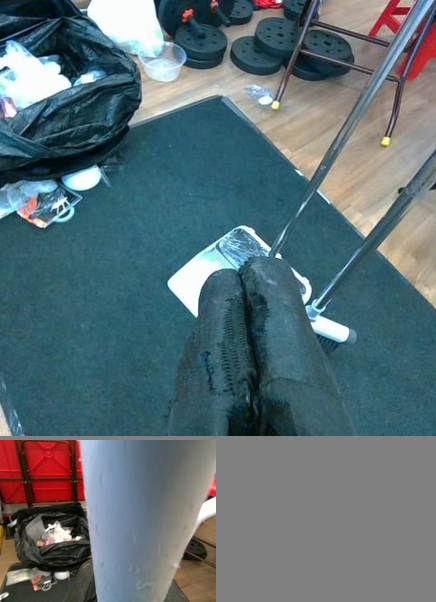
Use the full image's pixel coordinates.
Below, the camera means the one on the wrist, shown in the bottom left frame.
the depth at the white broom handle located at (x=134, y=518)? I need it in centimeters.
4.3 cm or so.

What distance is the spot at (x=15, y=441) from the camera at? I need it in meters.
Approximately 1.012 m.

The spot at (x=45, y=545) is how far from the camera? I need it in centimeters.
About 91.5 cm from the camera.

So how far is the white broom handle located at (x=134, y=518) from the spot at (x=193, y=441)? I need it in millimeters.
My estimate is 23 mm.

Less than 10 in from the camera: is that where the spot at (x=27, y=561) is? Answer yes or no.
No

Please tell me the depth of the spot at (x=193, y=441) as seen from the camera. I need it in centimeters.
Maybe 3.6 cm.

